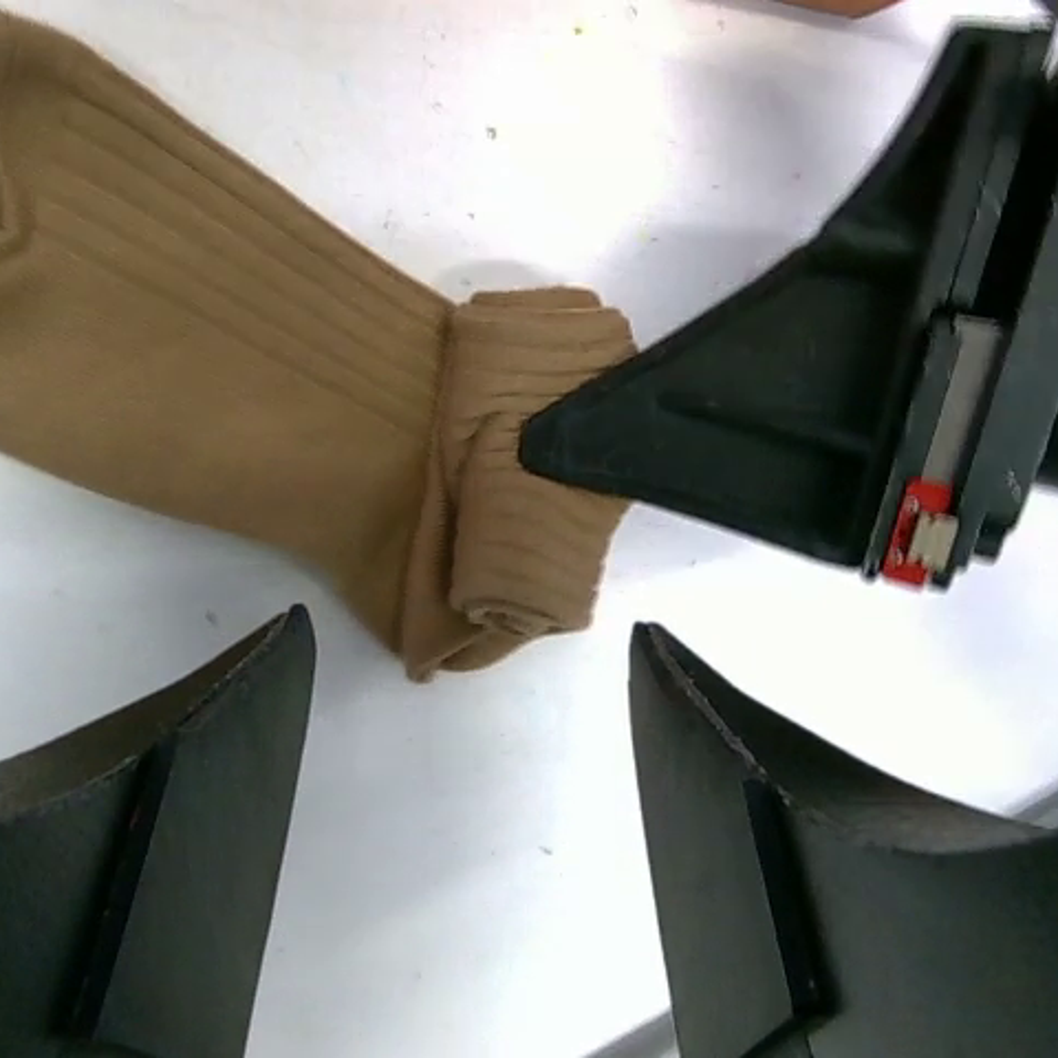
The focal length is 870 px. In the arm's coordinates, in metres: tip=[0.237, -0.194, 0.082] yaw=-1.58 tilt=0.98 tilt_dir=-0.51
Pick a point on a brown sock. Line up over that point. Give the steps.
Brown sock: pixel (40, 254)
Where the gripper would land: (307, 588)
Offset right in the image ≈ -0.058 m
Offset up in the image ≈ 0.069 m
Image right, in the arm's axes = (cos(yaw), sin(yaw)) = (cos(-1.58), sin(-1.58)) = (-0.009, -1.000)
Image up, in the arm's axes = (-sin(yaw), cos(yaw)) = (1.000, -0.009)
Move = offset right × image right + offset up × image up = -0.058 × (-0.009, -1.000) + 0.069 × (1.000, -0.009) = (0.070, 0.057) m
Goal = tip + move = (0.237, -0.194) + (0.070, 0.057) = (0.307, -0.137) m
Distance to move = √(0.070² + 0.057²) = 0.090 m
Lined up already (within 0.02 m)? 0.090 ≥ 0.02, so no
